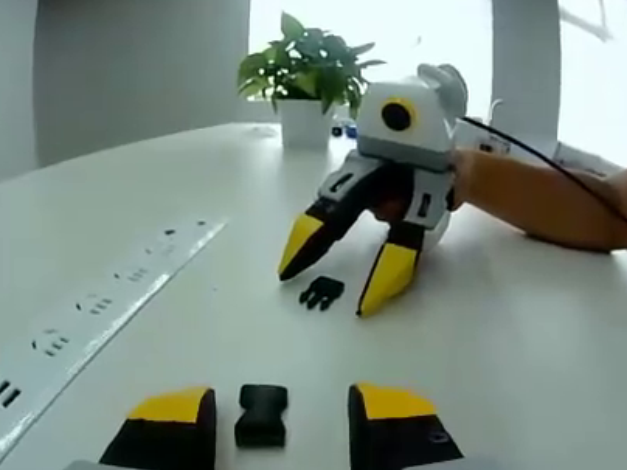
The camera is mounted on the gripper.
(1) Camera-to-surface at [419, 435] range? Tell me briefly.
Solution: 0.075 m from the camera.
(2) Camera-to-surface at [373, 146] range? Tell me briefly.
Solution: 0.240 m from the camera.
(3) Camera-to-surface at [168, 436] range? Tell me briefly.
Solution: 0.071 m from the camera.
